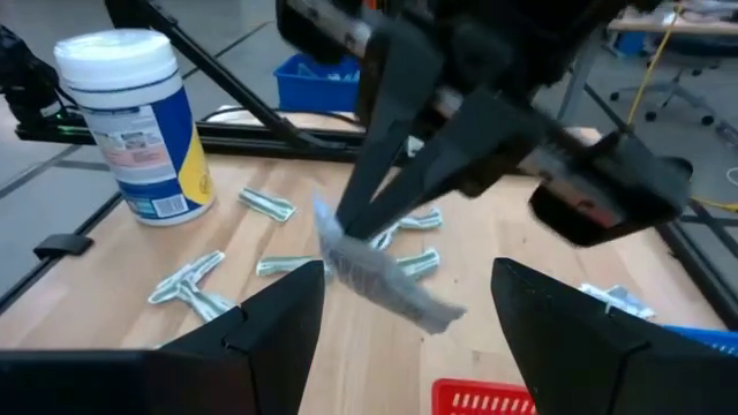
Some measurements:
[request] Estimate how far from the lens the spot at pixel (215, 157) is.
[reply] 60.9 centimetres
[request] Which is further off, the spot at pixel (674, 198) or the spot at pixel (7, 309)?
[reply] the spot at pixel (7, 309)
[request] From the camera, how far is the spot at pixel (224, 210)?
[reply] 50.3 centimetres
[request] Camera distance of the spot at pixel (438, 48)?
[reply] 14.5 centimetres
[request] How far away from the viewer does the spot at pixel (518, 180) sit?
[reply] 56.5 centimetres
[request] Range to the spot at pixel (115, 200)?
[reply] 51.3 centimetres
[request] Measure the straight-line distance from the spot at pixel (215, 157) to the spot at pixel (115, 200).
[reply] 15.6 centimetres
